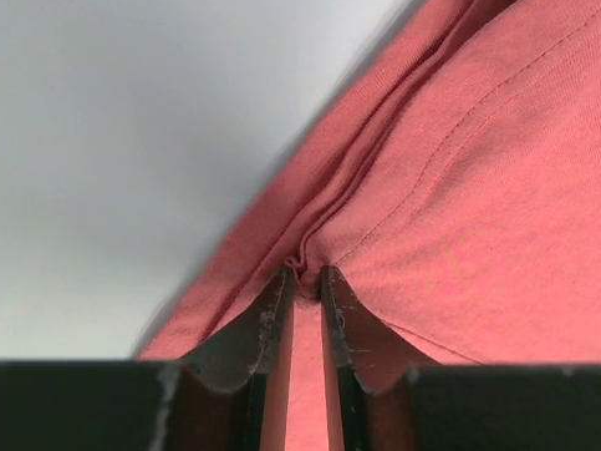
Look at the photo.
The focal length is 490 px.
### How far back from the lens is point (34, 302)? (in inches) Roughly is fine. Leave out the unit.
5

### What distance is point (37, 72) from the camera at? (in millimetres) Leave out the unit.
104

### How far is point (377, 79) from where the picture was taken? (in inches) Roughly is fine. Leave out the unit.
5

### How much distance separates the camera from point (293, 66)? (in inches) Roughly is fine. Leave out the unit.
5

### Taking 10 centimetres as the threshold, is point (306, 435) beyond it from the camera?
yes

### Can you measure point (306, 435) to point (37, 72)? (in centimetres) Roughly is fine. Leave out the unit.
16

